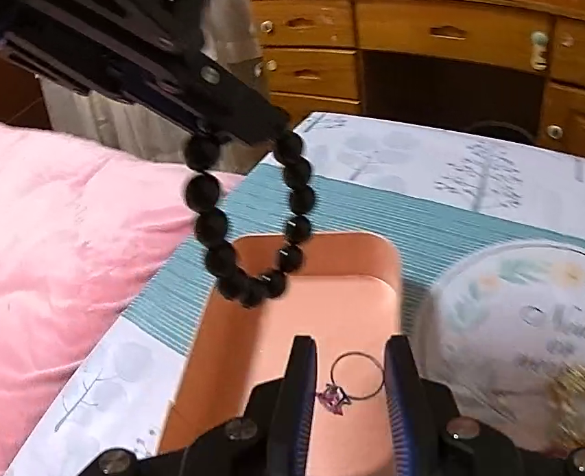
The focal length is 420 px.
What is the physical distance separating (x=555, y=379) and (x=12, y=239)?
2.959ft

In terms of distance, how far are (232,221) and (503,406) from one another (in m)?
0.292

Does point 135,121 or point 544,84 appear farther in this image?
point 135,121

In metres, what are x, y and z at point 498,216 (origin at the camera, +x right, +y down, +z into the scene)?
(0.183, -0.019, 0.344)

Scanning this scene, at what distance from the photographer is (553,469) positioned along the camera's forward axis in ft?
0.203

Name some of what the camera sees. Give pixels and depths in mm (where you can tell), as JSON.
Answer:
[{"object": "round floral plate", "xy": [520, 307], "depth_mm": 272}, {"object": "bracelet", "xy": [217, 253]}, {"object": "purple charm", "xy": [336, 396]}]

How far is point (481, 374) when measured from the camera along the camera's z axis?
24.4 centimetres

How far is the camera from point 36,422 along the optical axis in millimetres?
430

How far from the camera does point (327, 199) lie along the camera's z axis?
0.406 m

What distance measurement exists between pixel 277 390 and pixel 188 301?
10.29 inches

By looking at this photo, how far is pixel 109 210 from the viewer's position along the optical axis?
70.7cm

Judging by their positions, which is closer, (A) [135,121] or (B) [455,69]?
(B) [455,69]

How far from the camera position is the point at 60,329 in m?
0.529

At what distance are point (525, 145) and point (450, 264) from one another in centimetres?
21.2

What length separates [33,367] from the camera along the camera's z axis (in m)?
0.485

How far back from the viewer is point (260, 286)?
17.6 centimetres

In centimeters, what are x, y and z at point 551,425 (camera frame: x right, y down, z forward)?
(15.6, 11.7, 20.4)

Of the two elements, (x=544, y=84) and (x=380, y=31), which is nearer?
(x=544, y=84)
